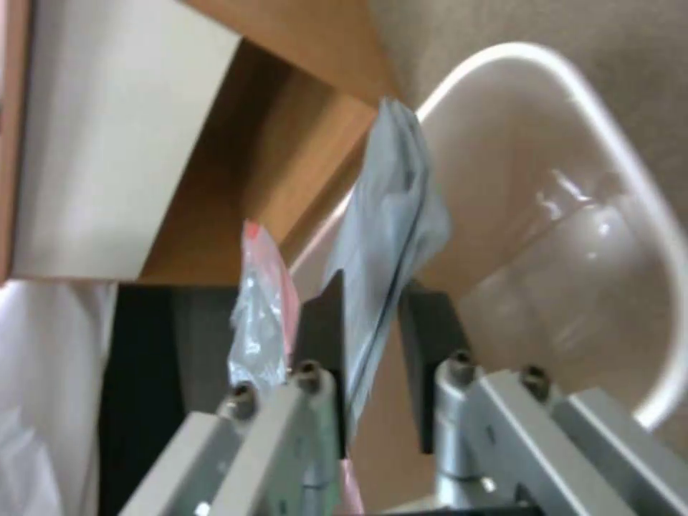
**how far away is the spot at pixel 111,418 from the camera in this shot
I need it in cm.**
50.8 cm

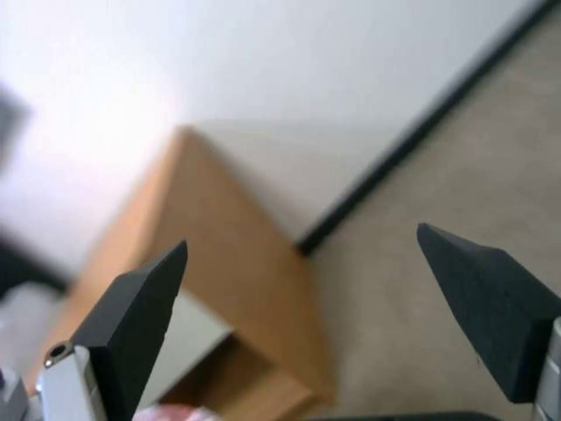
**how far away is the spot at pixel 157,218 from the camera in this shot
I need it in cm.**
39.2 cm

